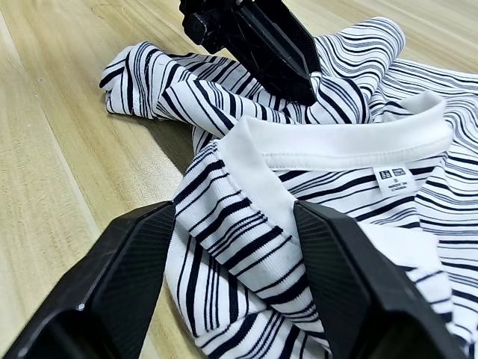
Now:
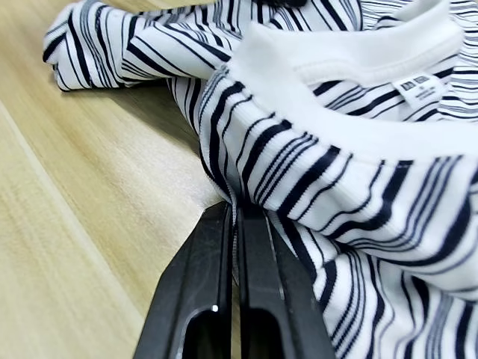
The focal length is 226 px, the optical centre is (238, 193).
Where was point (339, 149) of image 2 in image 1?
moved
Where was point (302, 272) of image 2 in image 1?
on the gripper
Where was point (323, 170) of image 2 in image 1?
moved
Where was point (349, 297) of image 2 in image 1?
moved
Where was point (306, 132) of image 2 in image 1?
moved
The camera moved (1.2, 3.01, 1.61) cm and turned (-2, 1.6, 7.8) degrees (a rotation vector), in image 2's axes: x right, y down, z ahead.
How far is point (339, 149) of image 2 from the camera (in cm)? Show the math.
In image 1: it moved, so can't triangulate
Estimated depth ≈ 7.5 cm
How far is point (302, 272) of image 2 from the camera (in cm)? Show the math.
In image 1: it moves with the camera, so can't triangulate
Estimated depth ≈ 6.1 cm
